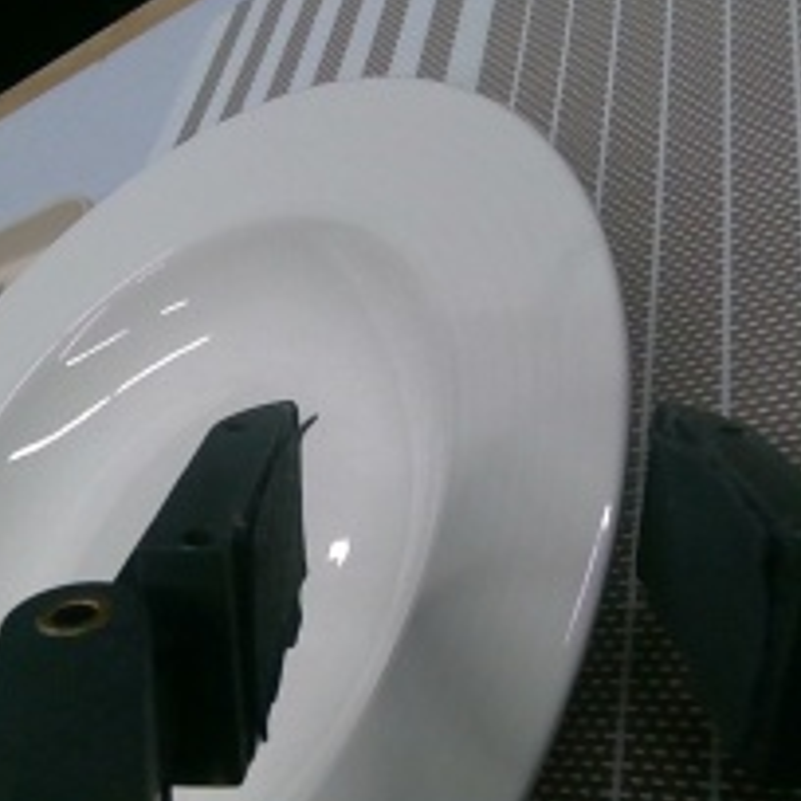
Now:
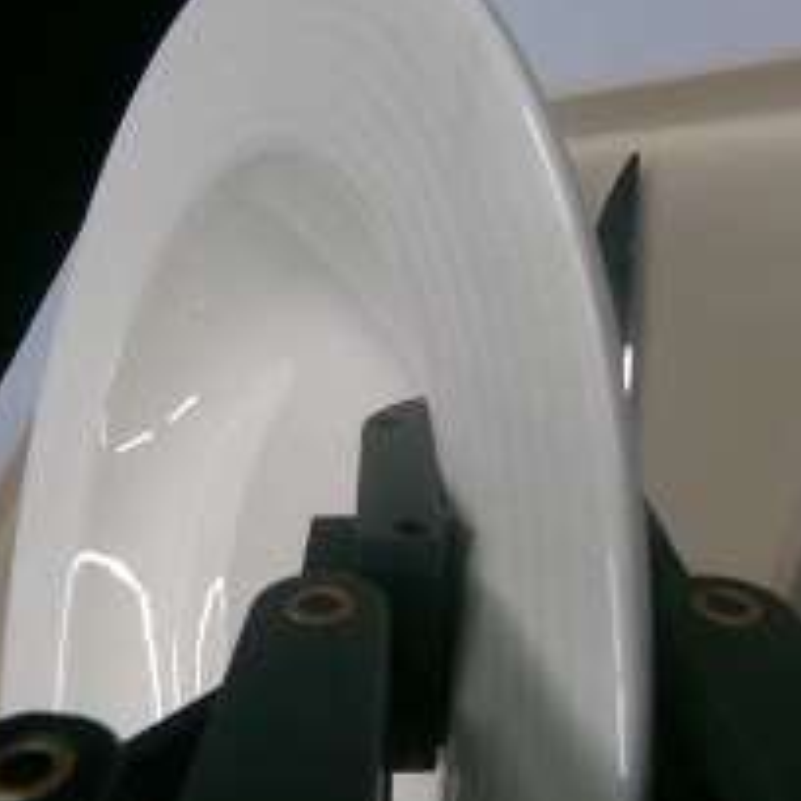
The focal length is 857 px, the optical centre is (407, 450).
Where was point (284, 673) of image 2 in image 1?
on the gripper
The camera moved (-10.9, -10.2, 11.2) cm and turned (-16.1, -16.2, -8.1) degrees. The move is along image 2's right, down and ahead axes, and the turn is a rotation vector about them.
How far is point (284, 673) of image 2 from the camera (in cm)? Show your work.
Same point in image 1: it moves with the camera, so can't triangulate
Estimated depth ≈ 6.4 cm
